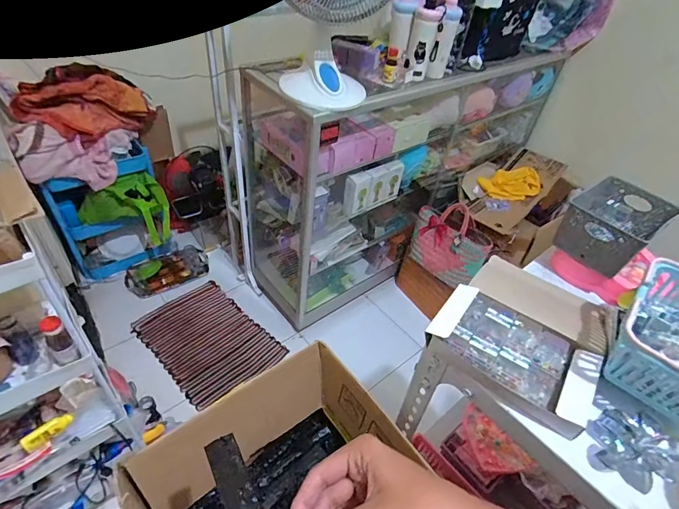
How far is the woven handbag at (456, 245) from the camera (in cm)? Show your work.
Endpoints: (417, 214), (484, 263)
Real span ≈ 34.8 cm
Span in pixels = sqrt((484 - 417)^2 + (263 - 214)^2) = 83 px
Focal length ≈ 390 px
Depth = focal length * real span / span in pixels = 390 * 34.8 / 83 = 163.5 cm
